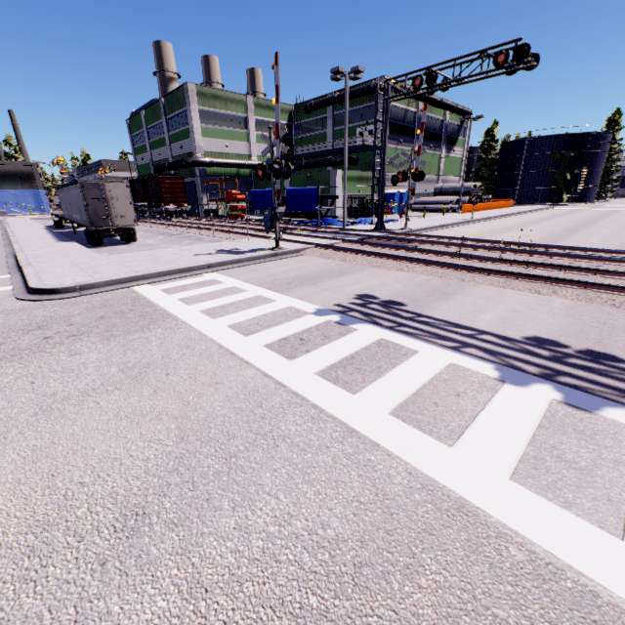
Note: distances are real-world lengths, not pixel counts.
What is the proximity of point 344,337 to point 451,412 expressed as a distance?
2622 millimetres

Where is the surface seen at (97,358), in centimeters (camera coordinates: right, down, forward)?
(-388, 84, 563)

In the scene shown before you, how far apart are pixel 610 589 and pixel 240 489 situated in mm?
2965

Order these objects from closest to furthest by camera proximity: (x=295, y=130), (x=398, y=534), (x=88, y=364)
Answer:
(x=398, y=534)
(x=88, y=364)
(x=295, y=130)

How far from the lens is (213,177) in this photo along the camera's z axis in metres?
41.0

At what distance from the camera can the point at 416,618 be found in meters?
2.11

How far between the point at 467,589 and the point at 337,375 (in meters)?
2.97

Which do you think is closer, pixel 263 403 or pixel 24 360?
pixel 263 403

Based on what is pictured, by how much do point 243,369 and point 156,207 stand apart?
41448 mm

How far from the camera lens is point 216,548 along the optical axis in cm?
255

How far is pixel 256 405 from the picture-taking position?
428 cm

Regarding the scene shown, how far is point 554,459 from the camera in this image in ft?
10.9

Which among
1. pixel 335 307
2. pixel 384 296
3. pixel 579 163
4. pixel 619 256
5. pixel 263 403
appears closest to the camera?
pixel 263 403

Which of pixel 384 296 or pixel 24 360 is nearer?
pixel 24 360

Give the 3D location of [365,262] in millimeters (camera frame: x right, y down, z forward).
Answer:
(2181, -2061, 12805)

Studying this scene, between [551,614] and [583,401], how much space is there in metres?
3.05

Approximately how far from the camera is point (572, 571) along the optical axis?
7.69ft

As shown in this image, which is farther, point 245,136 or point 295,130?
point 295,130

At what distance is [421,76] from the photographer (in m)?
16.8

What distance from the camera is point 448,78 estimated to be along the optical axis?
16.2 m

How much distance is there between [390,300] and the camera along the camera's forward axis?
8.39 meters

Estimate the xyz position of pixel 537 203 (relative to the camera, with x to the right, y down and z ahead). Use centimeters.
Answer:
(4367, -2112, 6062)

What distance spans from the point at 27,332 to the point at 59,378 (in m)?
2.85
